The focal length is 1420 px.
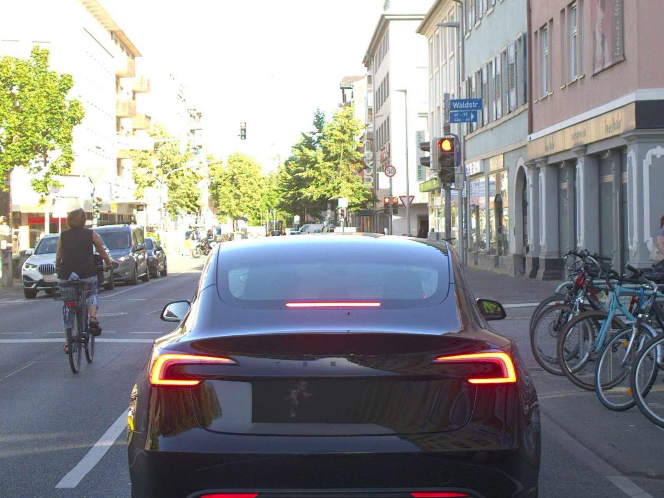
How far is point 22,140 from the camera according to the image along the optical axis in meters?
53.2

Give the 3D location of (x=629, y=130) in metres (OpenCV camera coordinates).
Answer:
(6.05, -2.39, 28.89)

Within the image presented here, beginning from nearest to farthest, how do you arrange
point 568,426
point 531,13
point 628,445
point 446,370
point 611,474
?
point 446,370, point 611,474, point 628,445, point 568,426, point 531,13

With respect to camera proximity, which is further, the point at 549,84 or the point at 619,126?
the point at 549,84

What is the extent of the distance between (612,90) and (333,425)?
26128 mm

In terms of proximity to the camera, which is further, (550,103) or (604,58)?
(550,103)

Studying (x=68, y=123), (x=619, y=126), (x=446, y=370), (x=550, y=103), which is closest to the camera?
(x=446, y=370)

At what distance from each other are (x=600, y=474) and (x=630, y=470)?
0.74 feet

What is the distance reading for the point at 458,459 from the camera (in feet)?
18.9

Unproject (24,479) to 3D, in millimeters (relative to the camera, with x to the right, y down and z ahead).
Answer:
(-1867, 1392, 8639)

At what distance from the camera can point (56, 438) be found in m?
10.2

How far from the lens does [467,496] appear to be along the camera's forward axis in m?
5.71

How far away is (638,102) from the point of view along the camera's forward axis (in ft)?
91.6

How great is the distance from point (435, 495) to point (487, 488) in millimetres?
258

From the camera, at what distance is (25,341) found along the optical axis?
19.1 m

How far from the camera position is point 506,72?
46.3m

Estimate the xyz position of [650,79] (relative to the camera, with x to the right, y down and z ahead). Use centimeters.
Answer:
(612, -324, 2733)

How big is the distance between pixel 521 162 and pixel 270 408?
127 ft

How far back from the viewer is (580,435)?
10.2 metres

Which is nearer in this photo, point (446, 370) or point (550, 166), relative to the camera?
point (446, 370)

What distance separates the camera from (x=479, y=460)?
18.6 feet

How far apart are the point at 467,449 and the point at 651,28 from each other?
22.8 meters

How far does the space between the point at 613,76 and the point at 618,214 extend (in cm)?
339
